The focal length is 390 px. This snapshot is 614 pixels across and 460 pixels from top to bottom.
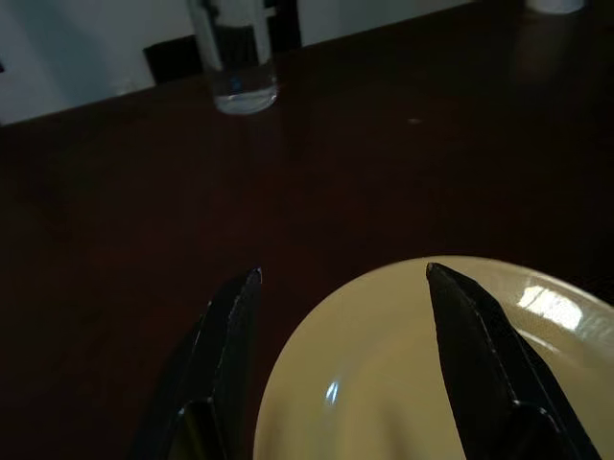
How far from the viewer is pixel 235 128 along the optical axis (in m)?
0.402

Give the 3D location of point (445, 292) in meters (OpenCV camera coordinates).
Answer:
(0.034, 0.016, 0.099)

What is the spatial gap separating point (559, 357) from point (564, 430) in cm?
15.9

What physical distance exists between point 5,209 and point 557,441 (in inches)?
16.52

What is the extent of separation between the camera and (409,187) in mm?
308

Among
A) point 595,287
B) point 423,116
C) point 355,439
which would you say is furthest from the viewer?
point 423,116

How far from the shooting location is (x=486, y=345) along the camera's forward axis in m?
0.077

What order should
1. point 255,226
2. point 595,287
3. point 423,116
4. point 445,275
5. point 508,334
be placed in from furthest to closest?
point 423,116 → point 255,226 → point 595,287 → point 445,275 → point 508,334

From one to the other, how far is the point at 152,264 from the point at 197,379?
22.8 centimetres

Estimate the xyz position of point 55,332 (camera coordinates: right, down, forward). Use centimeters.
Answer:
(-16.2, 6.5, 24.4)

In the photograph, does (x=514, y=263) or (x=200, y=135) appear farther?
(x=200, y=135)

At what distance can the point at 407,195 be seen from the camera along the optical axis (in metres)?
0.302

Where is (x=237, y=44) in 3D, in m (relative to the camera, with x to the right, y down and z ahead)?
(-0.070, -0.175, 0.366)

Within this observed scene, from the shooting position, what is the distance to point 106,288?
26.5 centimetres

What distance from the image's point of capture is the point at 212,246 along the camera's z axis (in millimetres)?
283

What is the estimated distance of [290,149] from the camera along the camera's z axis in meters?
0.364

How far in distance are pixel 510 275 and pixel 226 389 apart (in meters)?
0.197

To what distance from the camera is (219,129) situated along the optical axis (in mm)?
405

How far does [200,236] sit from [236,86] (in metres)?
0.182

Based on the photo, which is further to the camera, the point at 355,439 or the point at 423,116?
the point at 423,116

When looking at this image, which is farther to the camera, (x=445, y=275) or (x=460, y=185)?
(x=460, y=185)

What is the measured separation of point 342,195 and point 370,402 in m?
0.163

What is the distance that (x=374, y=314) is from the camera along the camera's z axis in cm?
21.9
